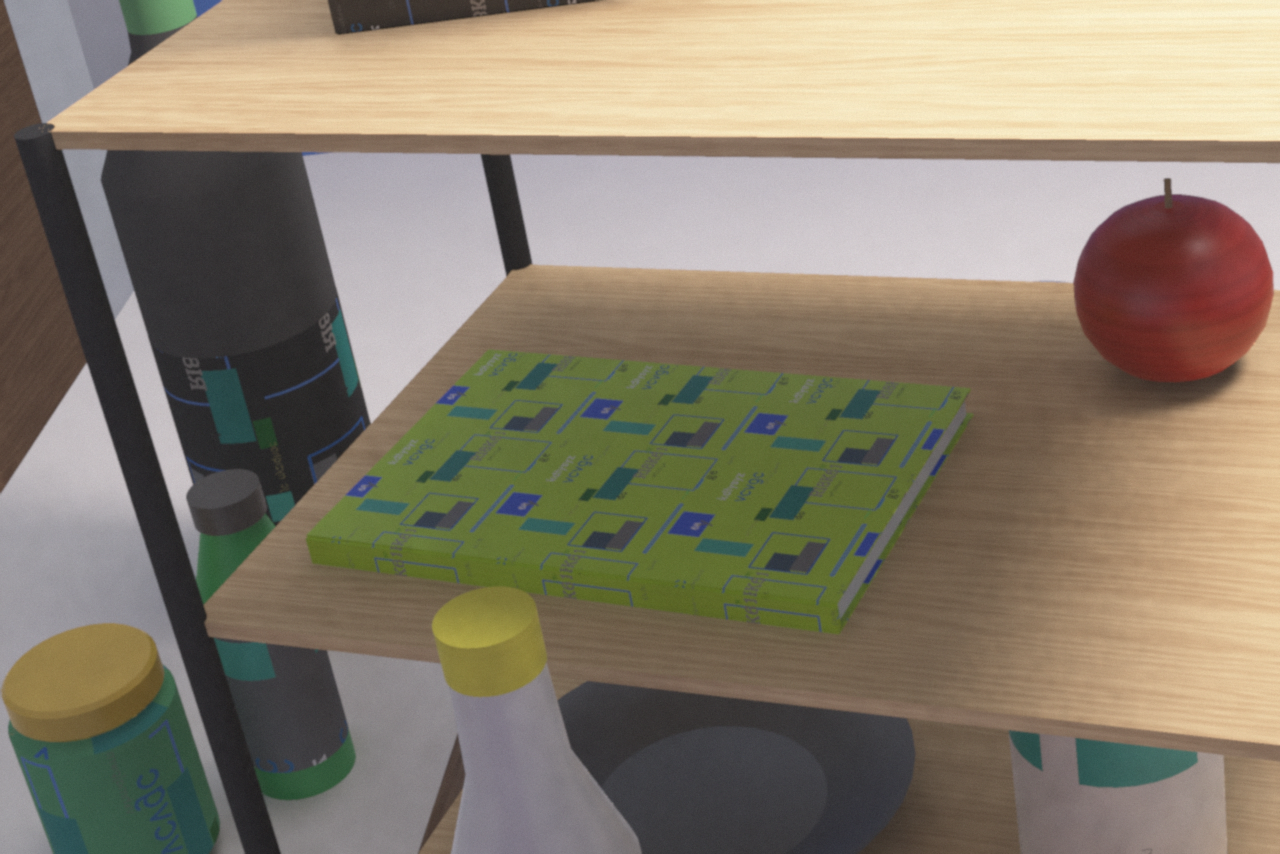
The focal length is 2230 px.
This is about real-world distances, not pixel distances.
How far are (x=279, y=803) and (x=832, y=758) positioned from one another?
240mm

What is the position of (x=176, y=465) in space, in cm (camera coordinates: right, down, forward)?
(-25.6, 2.1, 123.1)

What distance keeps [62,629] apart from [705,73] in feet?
2.004

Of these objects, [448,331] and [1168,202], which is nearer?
[1168,202]

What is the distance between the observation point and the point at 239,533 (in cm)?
89.9

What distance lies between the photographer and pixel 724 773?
0.905 metres

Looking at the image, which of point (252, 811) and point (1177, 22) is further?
point (252, 811)

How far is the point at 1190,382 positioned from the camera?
773 millimetres

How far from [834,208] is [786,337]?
54.7cm

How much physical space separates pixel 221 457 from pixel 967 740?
1.175 feet

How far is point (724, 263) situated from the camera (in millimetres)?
1342

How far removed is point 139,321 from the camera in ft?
4.611

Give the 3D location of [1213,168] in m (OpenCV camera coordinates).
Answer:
(0.347, -0.156, 1.347)

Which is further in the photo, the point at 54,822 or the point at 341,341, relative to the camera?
the point at 341,341

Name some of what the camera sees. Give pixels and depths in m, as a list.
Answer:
- bottle [266, 675]: 0.920 m
- book [653, 486]: 0.749 m

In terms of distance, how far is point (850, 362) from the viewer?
825mm

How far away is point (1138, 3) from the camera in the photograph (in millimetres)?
603

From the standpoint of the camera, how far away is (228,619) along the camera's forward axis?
2.430ft
